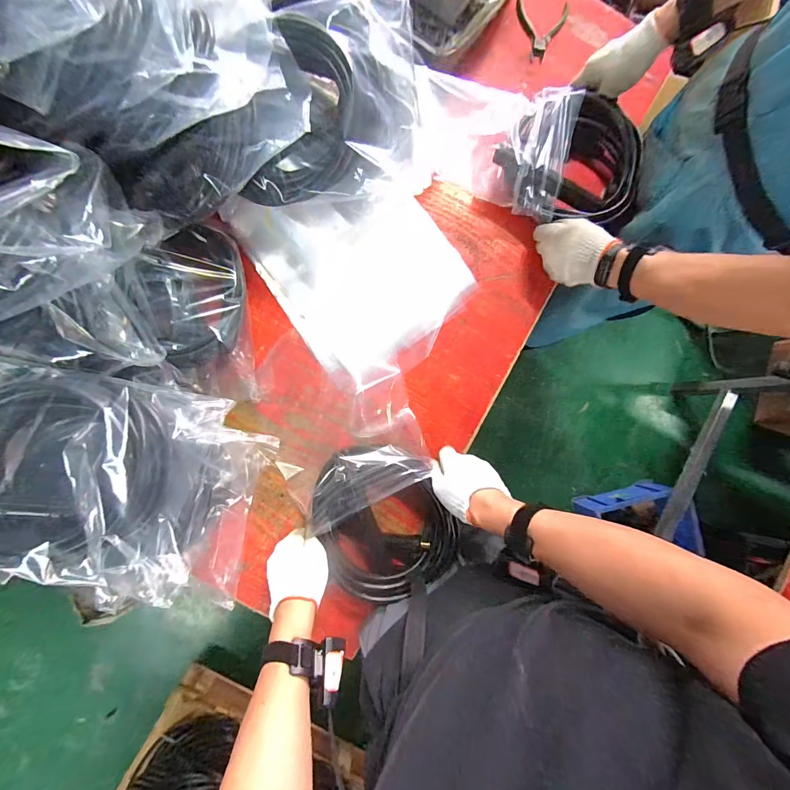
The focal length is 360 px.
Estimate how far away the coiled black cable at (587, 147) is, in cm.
59.7
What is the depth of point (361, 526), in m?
0.536
